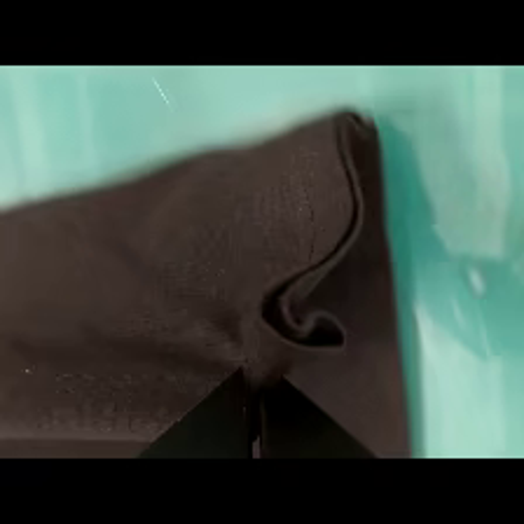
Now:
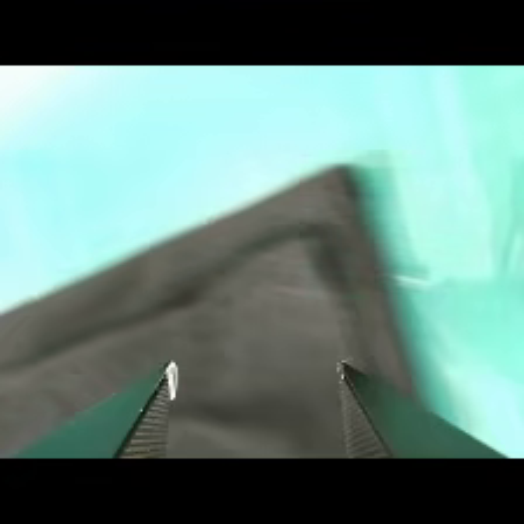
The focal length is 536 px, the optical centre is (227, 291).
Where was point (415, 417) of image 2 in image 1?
on the gripper
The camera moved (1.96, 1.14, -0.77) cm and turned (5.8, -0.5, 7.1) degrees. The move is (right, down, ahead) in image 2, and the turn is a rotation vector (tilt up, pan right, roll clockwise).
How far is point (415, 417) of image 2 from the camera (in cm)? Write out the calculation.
Match in image 1: it moves with the camera, so can't triangulate
Depth ≈ 14.5 cm
